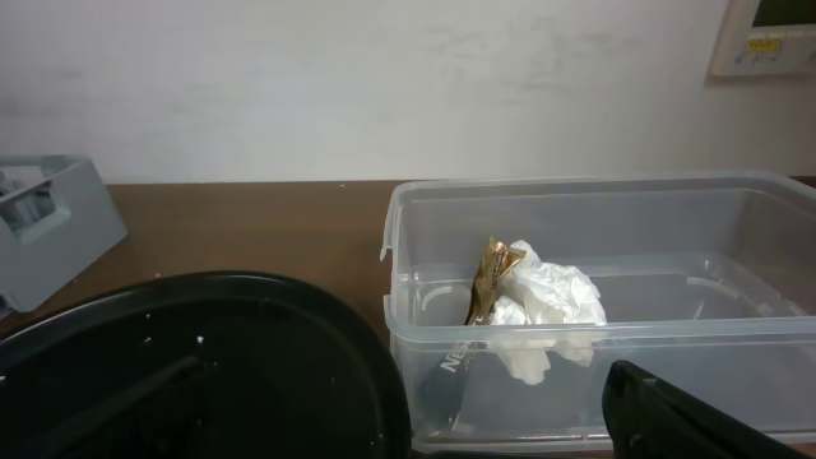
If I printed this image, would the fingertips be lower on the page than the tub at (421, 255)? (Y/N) Y
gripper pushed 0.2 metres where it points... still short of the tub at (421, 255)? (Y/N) Y
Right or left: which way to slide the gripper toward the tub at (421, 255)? right
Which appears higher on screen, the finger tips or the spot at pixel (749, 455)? the finger tips
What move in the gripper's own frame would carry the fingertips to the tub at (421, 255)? right 0.014 metres, down 0.110 metres and forward 0.264 metres
